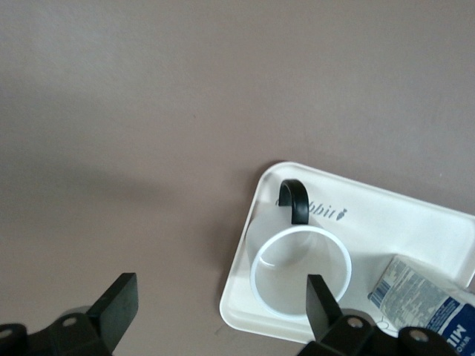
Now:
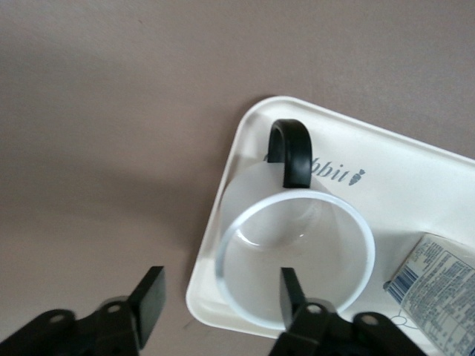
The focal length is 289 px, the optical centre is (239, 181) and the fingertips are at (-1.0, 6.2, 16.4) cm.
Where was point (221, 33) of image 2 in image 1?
[246, 121]
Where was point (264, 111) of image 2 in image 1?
[275, 171]
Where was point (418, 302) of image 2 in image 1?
[390, 305]
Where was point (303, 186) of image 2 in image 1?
[304, 223]
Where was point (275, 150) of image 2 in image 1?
[284, 198]
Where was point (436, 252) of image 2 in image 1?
[402, 268]
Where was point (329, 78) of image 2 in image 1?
[318, 149]
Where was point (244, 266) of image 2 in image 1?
[265, 280]
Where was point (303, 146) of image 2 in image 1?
[302, 197]
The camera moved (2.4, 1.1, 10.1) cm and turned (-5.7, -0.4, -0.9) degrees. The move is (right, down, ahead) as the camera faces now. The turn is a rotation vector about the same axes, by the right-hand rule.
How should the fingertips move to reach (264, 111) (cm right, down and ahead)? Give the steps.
In image 1: (275, 171)
Lens distortion: small
Without the rotation = (275, 171) rotated by (5.7, 0.4, 0.9) degrees = (278, 143)
Parallax in y = 143 - 111 = 32 px
Pixels from centre = 143 - 181 = -38 px
Depth = (focal length * move down - pixels from centre * move ahead) / parallax = (289 * 1.1 - (-38) * 10.1) / 32 = (317.9 - (-383.8)) / 32 = 701.7 / 32 = 21.9 cm
Right of the camera = (x - centre x) * depth / focal length = (264 - 239) * 21.9 / 289 = 1.9 cm
Down from the camera = (y - centre y) * depth / focal length = (111 - 181) * 21.9 / 289 = -5.3 cm
From the fingertips = (right, down, depth) - fingertips = (1.9, -5.3, 21.9) - (-1.0, 6.2, 16.4) = (2.9, -11.5, 5.5) cm
Would closing now pinch that exact spot? no
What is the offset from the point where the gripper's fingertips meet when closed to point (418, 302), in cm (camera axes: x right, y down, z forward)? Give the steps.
In image 1: (390, 305)
Lens distortion: small
Without the rotation = (390, 305) rotated by (5.7, 0.4, 0.9) degrees = (385, 275)
Parallax in x = 385 - 418 = -33 px
Pixels from centre = 385 - 239 = 146 px
Depth = (focal length * move right - pixels from centre * move ahead) / parallax = (289 * 2.4 - 146 * 10.1) / (-33) = (693.6 - 1474.6) / (-33) = -781 / (-33) = 23.7 cm
Right of the camera ~ 14.8 cm
Down from the camera ~ 10.2 cm
From the fingertips = (right, down, depth) - fingertips = (14.8, 10.2, 23.7) - (-1.0, 6.2, 16.4) = (15.8, 4.0, 7.3) cm
Would closing now pinch that exact spot? no
